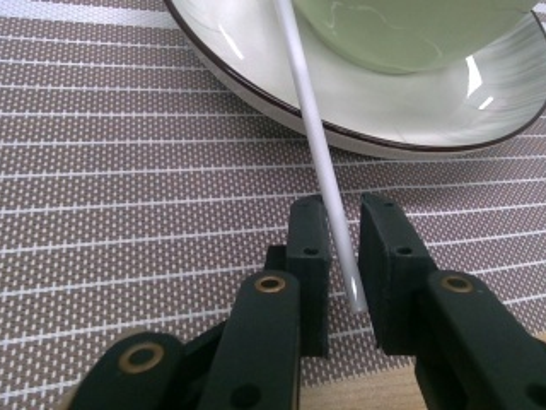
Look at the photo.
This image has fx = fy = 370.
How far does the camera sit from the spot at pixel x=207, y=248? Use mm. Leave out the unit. 123
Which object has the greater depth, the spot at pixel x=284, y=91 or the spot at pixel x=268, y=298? spot at pixel x=284, y=91
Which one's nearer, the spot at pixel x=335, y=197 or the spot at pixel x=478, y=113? spot at pixel x=335, y=197
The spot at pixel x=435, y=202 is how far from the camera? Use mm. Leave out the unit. 147
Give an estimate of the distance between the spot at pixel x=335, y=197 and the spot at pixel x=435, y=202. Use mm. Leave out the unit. 75
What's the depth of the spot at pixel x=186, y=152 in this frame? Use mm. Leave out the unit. 140
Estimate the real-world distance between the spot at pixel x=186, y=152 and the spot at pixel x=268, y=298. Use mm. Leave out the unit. 86
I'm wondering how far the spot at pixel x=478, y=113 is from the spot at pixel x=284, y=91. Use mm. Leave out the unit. 89
